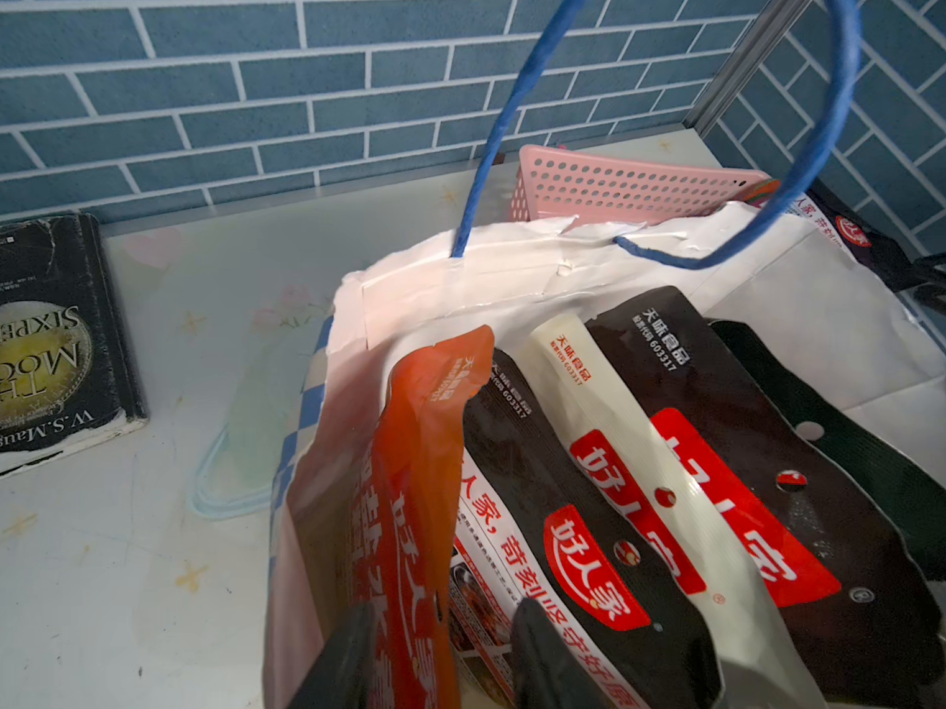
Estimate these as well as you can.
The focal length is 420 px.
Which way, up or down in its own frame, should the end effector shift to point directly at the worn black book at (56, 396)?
Down.
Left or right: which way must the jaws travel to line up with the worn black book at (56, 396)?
Left.
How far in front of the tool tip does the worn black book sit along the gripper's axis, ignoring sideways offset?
Approx. 0.233 m.
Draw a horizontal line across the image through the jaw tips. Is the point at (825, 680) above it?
No.
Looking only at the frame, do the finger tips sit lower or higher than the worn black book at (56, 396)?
Lower.
